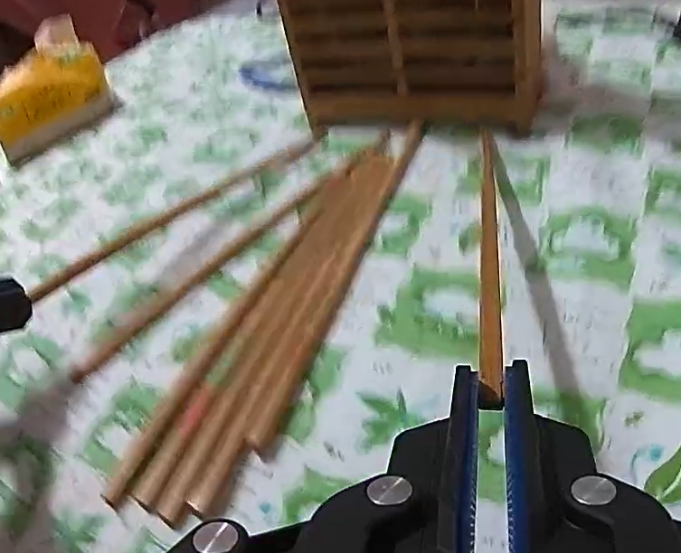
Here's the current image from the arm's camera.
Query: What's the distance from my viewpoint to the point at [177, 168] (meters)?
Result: about 0.350 m
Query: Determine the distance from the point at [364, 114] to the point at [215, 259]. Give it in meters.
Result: about 0.132 m
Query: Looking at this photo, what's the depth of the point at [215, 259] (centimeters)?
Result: about 26.5 cm
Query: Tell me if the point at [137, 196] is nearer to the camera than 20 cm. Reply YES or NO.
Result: NO
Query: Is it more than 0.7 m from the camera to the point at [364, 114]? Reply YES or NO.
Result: NO
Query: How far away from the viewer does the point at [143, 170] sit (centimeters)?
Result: about 36.1 cm
